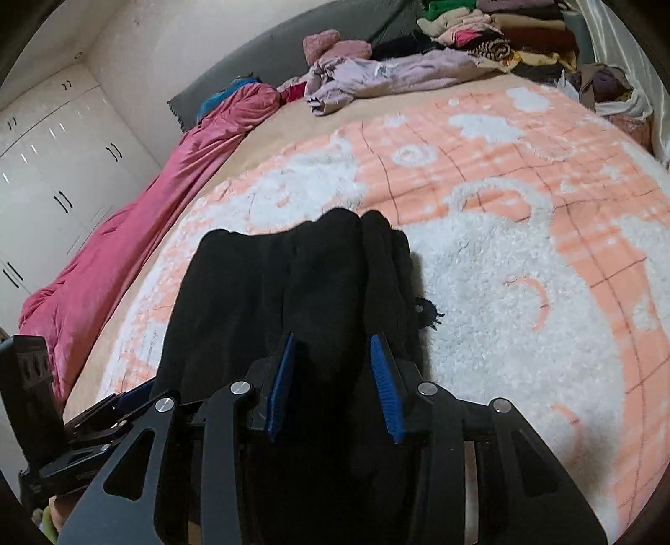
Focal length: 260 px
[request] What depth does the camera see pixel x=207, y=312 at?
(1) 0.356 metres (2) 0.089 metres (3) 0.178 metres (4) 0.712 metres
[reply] 3
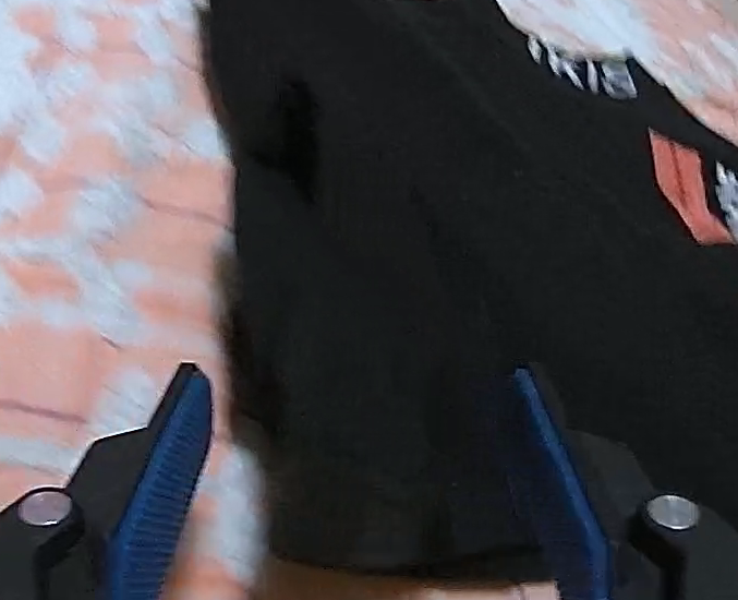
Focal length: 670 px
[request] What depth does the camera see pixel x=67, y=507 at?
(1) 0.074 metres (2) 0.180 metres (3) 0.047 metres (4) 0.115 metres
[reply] 1
